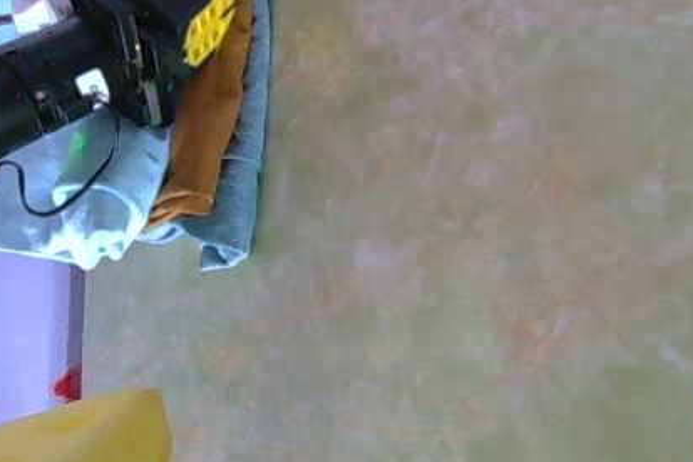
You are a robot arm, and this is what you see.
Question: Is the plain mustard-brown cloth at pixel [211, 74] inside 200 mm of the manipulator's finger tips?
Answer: No

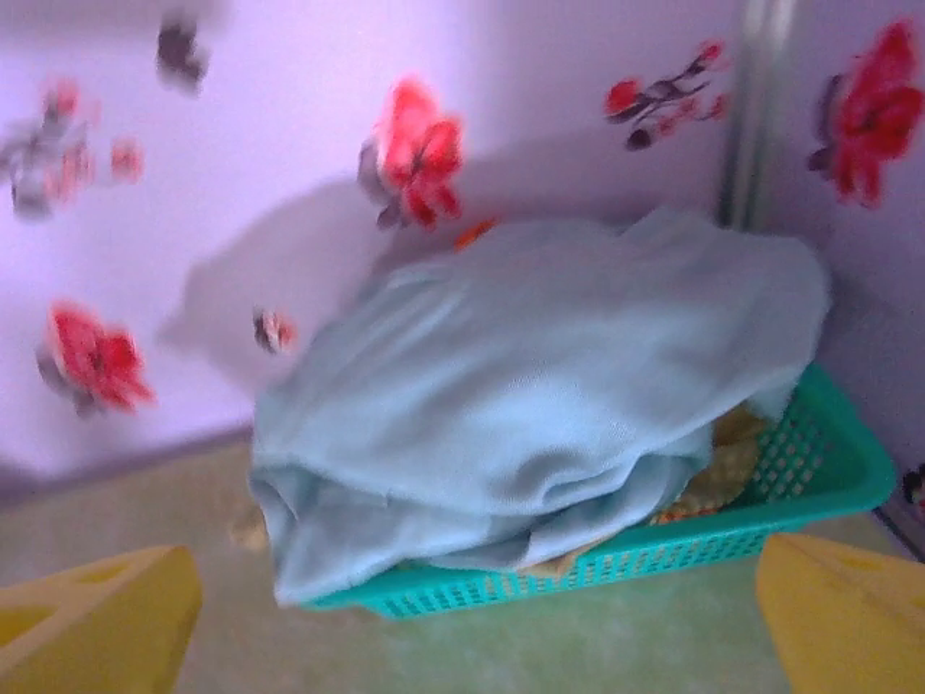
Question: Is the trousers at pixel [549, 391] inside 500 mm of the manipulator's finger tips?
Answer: Yes

